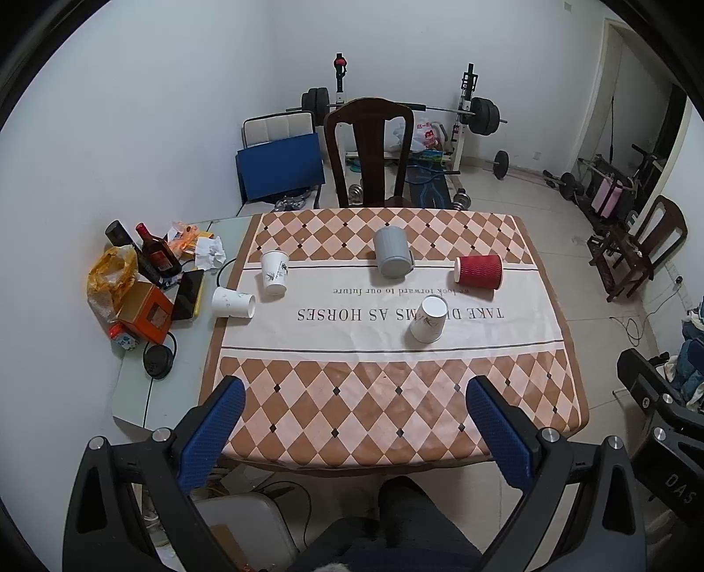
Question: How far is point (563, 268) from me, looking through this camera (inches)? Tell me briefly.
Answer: Depth: 62.3 inches.

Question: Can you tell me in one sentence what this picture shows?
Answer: A robot with two dark arms faces a cloth-covered table holding several cups, in a white-walled room with exercise equipment at the back.

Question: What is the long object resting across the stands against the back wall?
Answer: It is a barbell with black weight plates.

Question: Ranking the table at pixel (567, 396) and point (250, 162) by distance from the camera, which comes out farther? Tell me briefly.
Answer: Farther: point (250, 162)

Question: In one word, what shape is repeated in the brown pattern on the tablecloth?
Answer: Diamonds

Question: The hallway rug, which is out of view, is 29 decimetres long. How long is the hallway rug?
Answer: 29 decimetres

